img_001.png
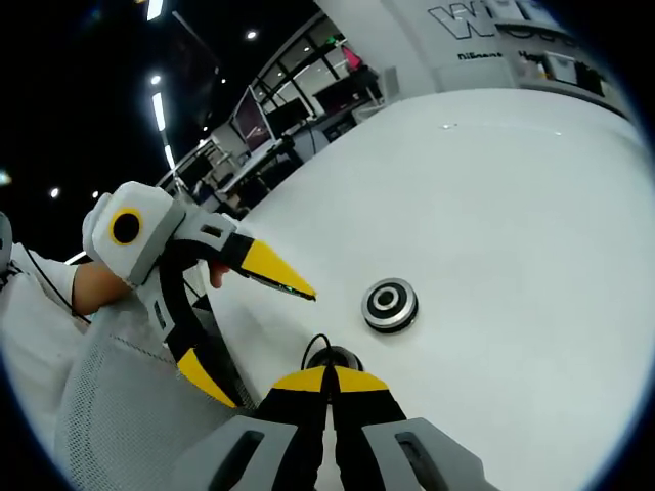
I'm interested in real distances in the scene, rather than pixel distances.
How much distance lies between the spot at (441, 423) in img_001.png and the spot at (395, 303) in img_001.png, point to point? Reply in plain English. The Euclidean distance from the spot at (441, 423) in img_001.png to the spot at (395, 303) in img_001.png measures 9.0 cm.
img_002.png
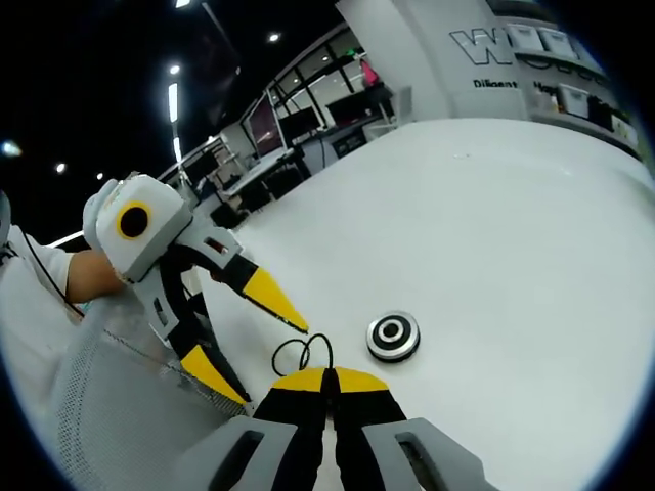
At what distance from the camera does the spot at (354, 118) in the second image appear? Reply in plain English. In camera coordinates, the spot at (354, 118) in the second image has a depth of 254.4 cm.
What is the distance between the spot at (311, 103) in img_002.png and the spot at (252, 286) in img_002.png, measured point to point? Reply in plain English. The straight-line distance between the spot at (311, 103) in img_002.png and the spot at (252, 286) in img_002.png is 464.3 cm.
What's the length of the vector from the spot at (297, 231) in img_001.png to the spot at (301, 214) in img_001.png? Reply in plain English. The 3D distance between the spot at (297, 231) in img_001.png and the spot at (301, 214) in img_001.png comes to 5.7 cm.
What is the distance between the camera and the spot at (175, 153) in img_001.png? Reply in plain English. The spot at (175, 153) in img_001.png is at a depth of 368.3 cm.
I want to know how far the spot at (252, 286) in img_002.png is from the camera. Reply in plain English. Seen from the camera, the spot at (252, 286) in img_002.png lies at a depth of 12.9 cm.
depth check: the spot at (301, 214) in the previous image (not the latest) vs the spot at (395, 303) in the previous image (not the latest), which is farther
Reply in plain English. From the camera's viewpoint, the farther of the spot at (301, 214) in the previous image (not the latest) and the spot at (395, 303) in the previous image (not the latest) is the spot at (301, 214) in the previous image (not the latest).
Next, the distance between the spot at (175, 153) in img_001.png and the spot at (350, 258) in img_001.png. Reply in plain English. The spot at (350, 258) in img_001.png lies at a distance from the spot at (175, 153) in img_001.png of about 564.2 cm.
